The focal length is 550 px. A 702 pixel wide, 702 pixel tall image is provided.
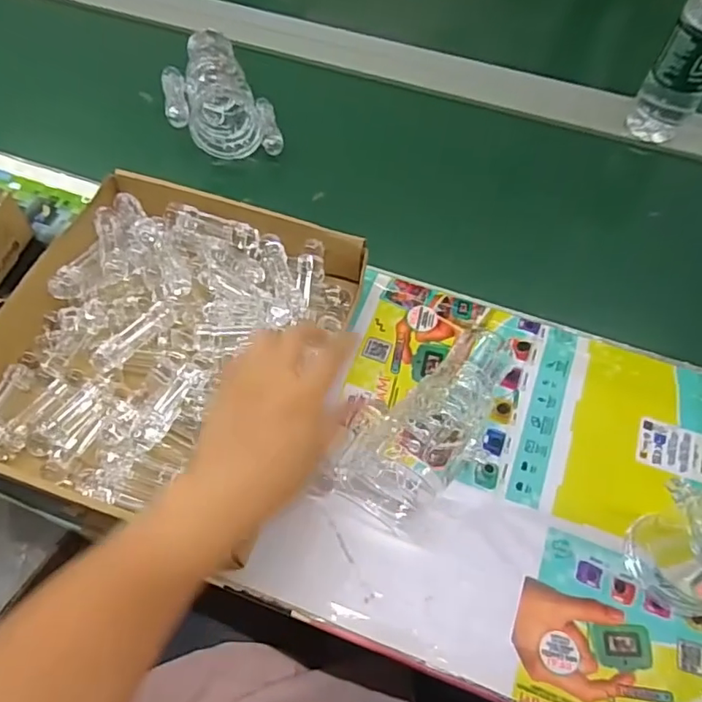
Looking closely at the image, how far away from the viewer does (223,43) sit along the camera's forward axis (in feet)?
2.329

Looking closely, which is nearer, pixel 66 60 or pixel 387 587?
pixel 387 587

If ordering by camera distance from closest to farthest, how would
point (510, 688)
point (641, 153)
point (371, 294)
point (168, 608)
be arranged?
point (168, 608) < point (510, 688) < point (371, 294) < point (641, 153)

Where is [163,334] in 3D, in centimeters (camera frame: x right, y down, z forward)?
(-16.9, -1.2, 49.2)

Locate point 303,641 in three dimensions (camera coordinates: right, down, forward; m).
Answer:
(-0.046, 0.281, 0.497)

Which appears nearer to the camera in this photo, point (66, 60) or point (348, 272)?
point (348, 272)

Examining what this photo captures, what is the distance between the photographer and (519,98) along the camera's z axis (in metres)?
0.765

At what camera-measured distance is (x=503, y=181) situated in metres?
0.811

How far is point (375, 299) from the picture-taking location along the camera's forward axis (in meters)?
0.544

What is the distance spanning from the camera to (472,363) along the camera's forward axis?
0.460 meters

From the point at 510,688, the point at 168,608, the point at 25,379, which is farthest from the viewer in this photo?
the point at 25,379

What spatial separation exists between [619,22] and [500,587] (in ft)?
3.970

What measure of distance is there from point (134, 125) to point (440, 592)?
3.413ft

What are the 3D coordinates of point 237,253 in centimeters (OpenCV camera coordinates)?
(-11.1, -9.2, 53.9)

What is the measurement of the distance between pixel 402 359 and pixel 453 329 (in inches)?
2.35

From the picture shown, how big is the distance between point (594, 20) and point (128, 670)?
1368 millimetres

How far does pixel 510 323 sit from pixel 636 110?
0.369 metres

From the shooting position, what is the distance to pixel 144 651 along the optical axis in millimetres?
296

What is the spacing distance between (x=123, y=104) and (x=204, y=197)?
66.8cm

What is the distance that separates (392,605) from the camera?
1.305 feet

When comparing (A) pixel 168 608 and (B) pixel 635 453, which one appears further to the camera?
(B) pixel 635 453

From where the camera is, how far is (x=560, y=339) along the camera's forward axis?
0.533 meters

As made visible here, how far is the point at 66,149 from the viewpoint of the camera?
1071 mm
